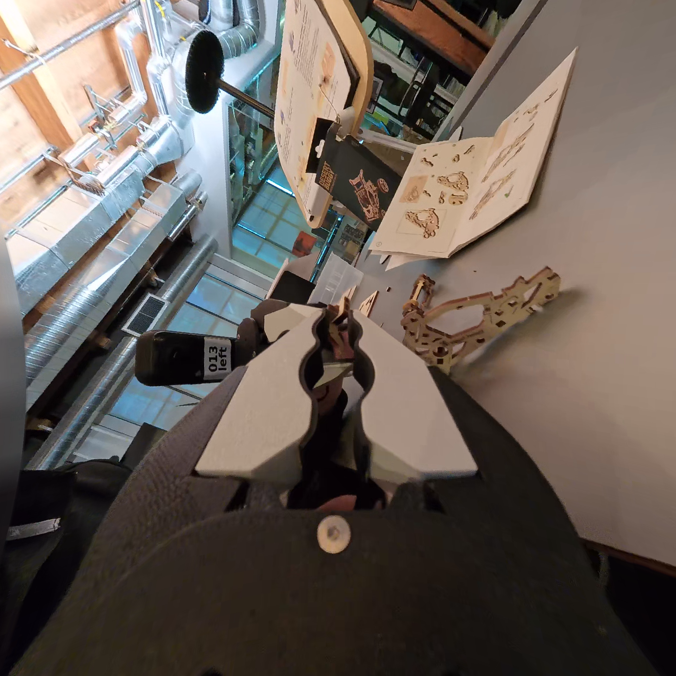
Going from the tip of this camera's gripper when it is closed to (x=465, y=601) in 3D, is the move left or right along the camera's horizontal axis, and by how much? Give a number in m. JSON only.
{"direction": "right", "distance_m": 0.019}

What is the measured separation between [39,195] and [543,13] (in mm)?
4022

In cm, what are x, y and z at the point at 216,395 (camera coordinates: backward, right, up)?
(-8.3, -3.5, -1.7)

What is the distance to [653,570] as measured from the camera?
0.250 feet

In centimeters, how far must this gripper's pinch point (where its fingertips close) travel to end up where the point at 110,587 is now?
12.6

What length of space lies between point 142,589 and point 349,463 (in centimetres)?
27.0

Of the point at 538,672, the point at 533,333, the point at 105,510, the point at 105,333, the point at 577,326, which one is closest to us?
the point at 538,672

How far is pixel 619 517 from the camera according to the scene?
3.37 inches

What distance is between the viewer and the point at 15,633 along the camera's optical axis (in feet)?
0.68

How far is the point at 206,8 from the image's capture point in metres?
3.06

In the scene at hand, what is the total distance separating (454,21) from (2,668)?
3.03 metres

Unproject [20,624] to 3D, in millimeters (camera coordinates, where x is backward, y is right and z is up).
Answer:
(-213, -239, -215)

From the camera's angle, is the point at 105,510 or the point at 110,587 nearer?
the point at 110,587

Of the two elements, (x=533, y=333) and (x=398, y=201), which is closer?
(x=533, y=333)

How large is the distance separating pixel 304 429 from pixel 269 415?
11 millimetres

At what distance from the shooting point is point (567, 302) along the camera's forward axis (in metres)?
0.14

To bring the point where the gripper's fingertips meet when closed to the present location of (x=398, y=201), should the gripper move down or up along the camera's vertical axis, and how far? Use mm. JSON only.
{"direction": "up", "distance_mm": 145}

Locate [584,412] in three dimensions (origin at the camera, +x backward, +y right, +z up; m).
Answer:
(-0.107, 0.093, -0.028)

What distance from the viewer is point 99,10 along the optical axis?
2490mm

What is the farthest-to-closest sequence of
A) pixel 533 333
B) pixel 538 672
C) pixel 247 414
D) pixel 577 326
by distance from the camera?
pixel 533 333 → pixel 577 326 → pixel 247 414 → pixel 538 672

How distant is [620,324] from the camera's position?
0.357 feet

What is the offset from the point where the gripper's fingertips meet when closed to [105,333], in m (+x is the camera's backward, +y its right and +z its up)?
(-4.118, -3.508, 0.057)

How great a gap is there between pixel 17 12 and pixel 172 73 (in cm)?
110.9

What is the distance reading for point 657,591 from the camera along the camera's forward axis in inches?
2.93

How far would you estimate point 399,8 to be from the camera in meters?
1.99

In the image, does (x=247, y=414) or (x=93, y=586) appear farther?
(x=247, y=414)

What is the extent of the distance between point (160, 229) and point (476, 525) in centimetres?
441.1
